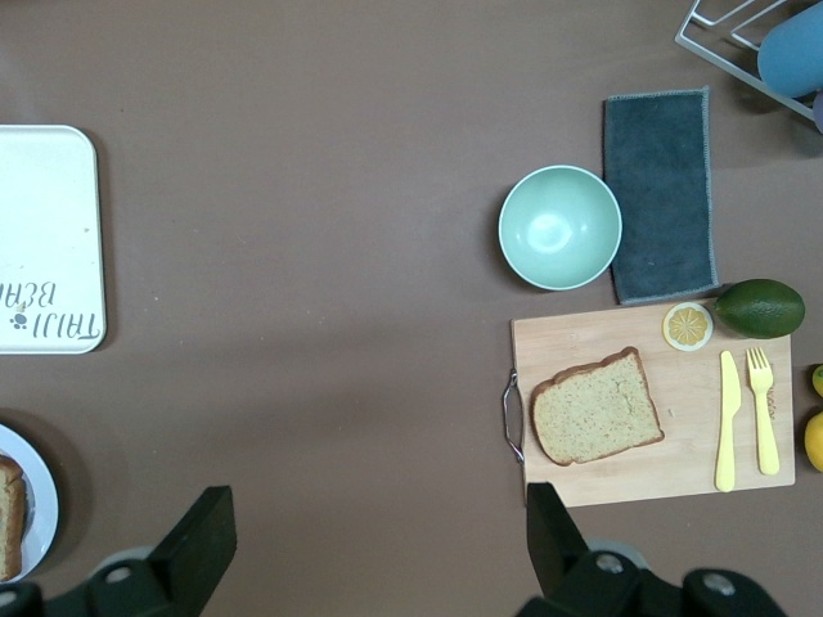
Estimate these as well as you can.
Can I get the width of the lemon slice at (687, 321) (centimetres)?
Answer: Something like 6.0 cm.
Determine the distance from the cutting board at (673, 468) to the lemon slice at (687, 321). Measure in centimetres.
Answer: It's about 18.0 cm.
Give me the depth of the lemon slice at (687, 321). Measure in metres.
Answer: That's 0.585 m.
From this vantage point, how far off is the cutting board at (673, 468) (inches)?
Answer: 23.7 in from the camera.
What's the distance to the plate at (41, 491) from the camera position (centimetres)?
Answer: About 58.3 cm.
